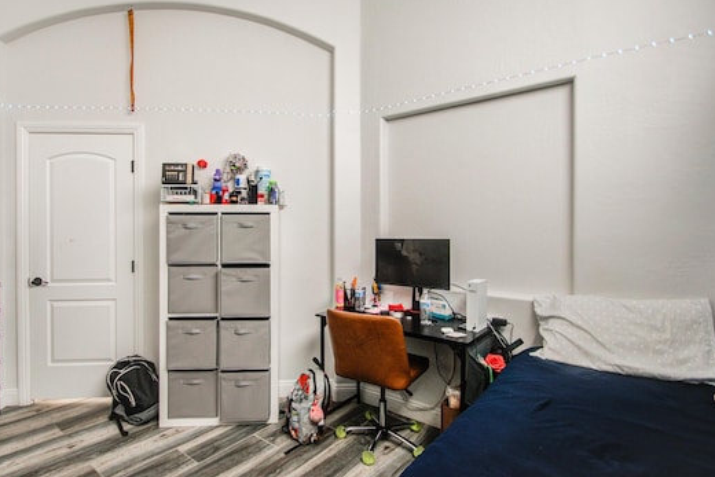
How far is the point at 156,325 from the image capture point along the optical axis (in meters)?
2.83

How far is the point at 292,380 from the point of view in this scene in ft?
9.78

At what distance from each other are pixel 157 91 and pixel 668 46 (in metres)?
3.34

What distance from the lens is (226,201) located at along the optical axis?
2575 millimetres

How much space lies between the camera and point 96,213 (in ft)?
8.86

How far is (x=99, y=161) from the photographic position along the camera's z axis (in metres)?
2.69

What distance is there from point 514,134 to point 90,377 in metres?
3.63

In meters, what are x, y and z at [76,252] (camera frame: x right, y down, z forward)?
(-2.24, 0.11, 2.70)

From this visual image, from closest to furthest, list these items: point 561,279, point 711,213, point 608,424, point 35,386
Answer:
point 608,424, point 711,213, point 561,279, point 35,386

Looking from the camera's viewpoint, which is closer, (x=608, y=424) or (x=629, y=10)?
(x=608, y=424)

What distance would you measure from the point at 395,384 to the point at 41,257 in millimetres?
2833

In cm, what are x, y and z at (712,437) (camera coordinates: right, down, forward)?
(114, 64, 126)

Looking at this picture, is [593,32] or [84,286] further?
[84,286]

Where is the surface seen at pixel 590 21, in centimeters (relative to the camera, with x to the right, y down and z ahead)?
(130, -122, 202)

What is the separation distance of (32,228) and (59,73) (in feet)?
4.14

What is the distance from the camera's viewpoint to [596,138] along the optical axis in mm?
2027

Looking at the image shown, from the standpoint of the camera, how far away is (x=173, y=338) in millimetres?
2391

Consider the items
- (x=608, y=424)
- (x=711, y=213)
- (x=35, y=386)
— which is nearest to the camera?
(x=608, y=424)

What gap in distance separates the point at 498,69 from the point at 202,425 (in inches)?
122

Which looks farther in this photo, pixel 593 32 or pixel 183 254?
pixel 183 254

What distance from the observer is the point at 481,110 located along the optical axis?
2.42 m

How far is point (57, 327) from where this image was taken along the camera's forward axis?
2.70 metres

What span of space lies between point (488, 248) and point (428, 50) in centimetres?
149
